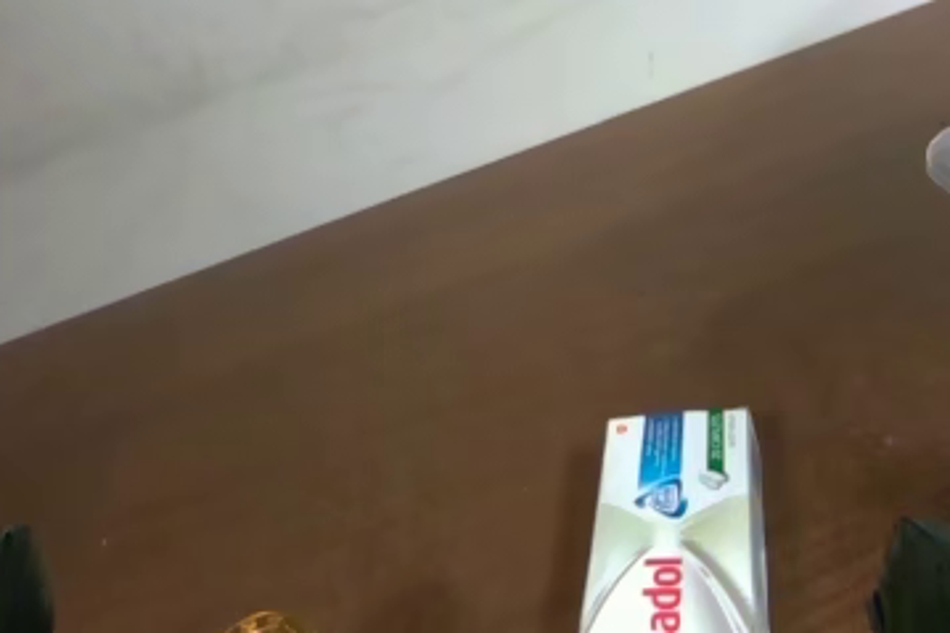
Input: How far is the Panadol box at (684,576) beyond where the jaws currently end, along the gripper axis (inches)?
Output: Looks like 4.5in.
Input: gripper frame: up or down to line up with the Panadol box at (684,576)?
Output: Shift down.
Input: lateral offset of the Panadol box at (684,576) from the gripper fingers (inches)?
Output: 2.5in to the right, approximately.
